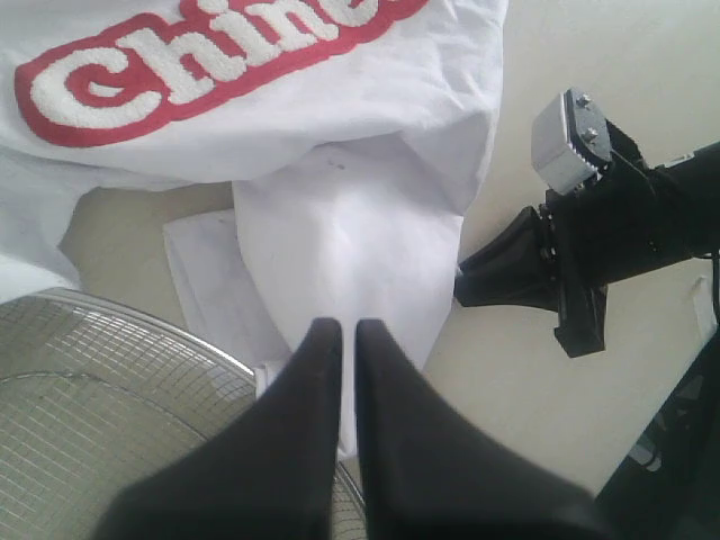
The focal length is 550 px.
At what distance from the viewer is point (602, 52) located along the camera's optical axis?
45.0cm

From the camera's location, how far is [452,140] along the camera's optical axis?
0.349 metres

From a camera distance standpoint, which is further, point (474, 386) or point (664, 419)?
point (664, 419)

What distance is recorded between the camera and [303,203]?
332mm

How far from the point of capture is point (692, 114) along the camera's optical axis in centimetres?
47.4

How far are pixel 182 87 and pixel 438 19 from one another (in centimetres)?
17.2

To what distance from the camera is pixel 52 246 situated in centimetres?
31.0

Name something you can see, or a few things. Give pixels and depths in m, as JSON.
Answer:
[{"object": "T-shirt", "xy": [360, 169], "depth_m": 0.361}]

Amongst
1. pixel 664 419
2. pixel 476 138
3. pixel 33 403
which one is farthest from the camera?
pixel 664 419

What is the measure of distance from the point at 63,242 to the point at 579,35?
40.2cm

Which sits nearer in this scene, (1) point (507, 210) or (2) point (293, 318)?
(2) point (293, 318)

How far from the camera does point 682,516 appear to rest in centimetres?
49.8

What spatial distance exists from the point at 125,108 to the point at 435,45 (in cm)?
19.4

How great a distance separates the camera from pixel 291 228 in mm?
329

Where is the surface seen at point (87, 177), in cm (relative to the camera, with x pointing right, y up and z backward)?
(-15.8, 3.9, -32.5)

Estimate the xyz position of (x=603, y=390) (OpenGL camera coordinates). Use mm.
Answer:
(183, -109, -418)

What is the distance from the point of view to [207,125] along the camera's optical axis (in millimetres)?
298

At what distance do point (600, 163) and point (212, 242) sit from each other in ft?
0.724
